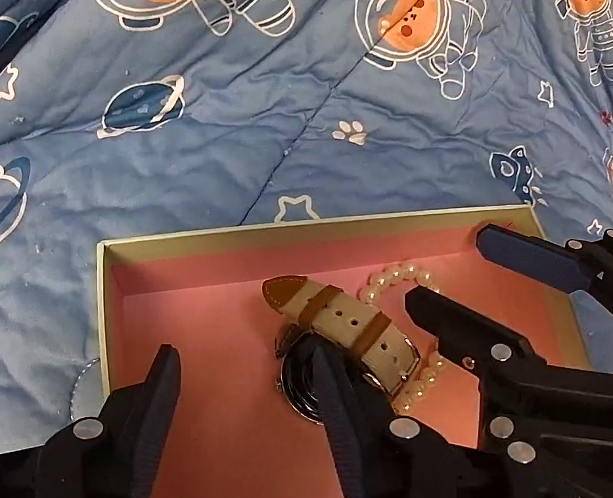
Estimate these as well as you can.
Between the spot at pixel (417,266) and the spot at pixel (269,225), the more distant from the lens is the spot at pixel (417,266).
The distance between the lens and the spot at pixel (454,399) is 7.0 inches.
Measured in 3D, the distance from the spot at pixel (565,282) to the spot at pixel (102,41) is 9.4 inches.
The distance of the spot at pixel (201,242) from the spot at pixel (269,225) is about 0.9 inches.
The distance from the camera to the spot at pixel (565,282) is 5.9 inches.
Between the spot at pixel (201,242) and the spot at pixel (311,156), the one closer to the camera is the spot at pixel (201,242).
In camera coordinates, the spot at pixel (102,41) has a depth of 6.1 inches.
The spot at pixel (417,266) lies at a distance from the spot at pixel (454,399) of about 2.7 inches.
